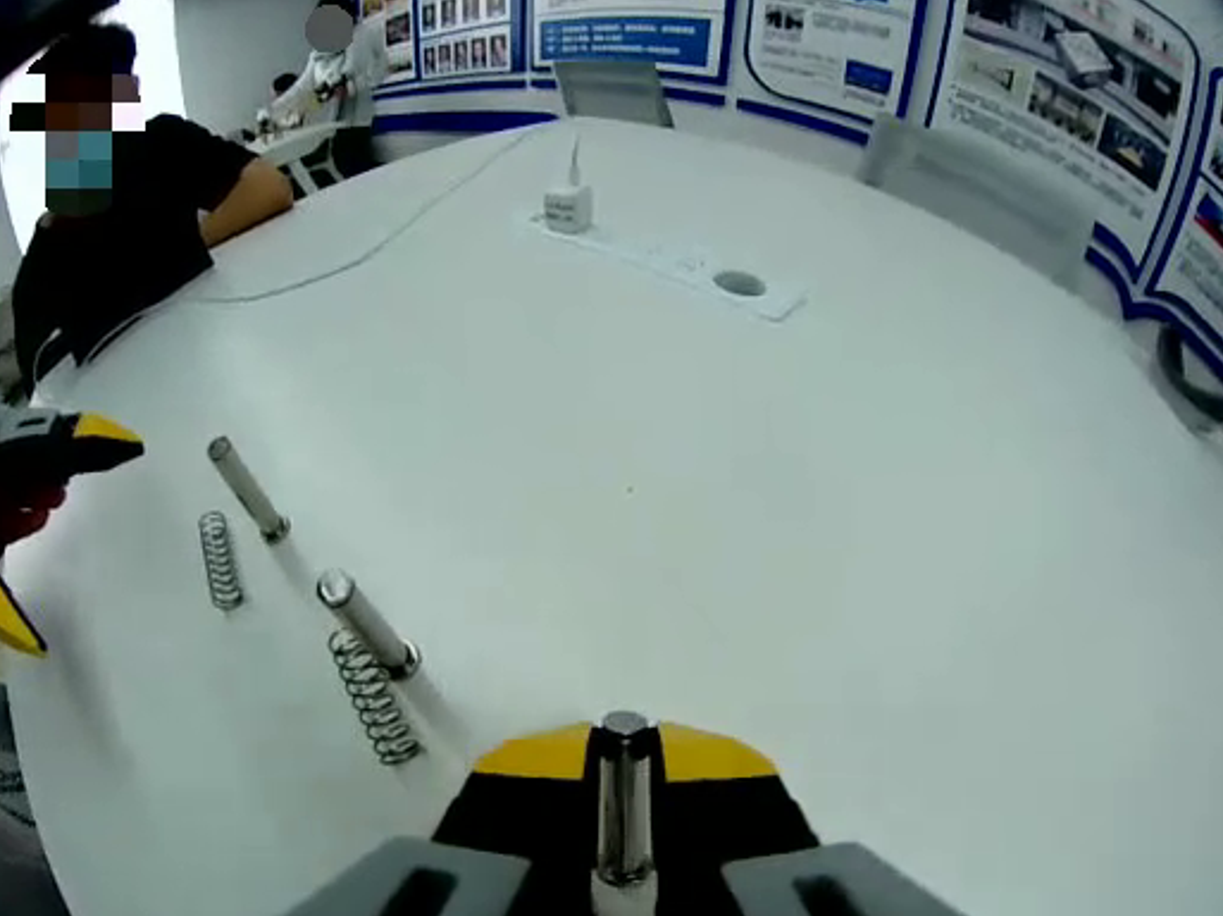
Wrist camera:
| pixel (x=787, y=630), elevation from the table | 0 millimetres |
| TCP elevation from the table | 34 millimetres |
